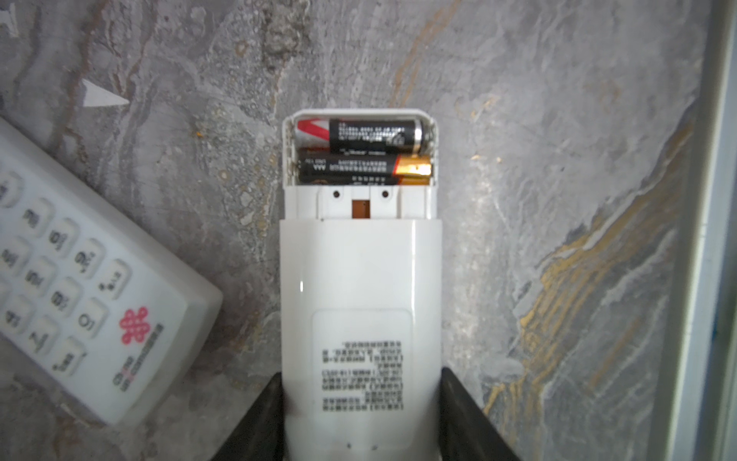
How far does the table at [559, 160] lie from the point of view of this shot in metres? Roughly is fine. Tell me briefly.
Depth: 0.09 meters.
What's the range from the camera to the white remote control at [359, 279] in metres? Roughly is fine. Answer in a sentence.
That's 0.08 meters.
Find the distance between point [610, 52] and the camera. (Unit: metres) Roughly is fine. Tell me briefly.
0.09 meters from the camera.
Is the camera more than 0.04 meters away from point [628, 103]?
yes
